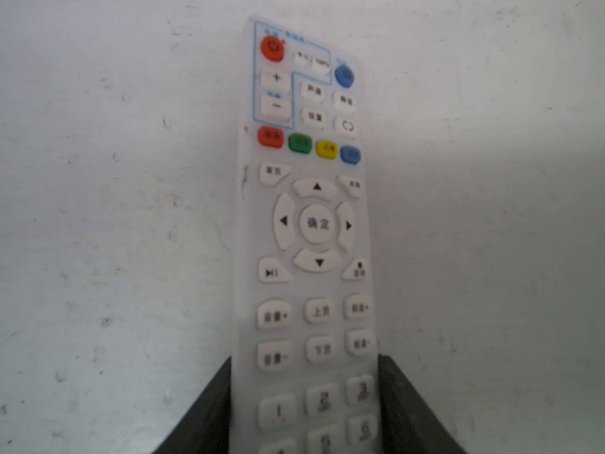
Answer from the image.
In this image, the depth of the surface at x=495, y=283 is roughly 4.3 inches.
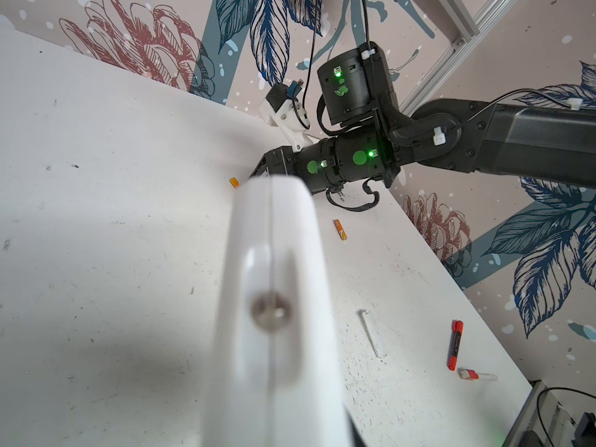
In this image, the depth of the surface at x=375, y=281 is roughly 18.9 inches.
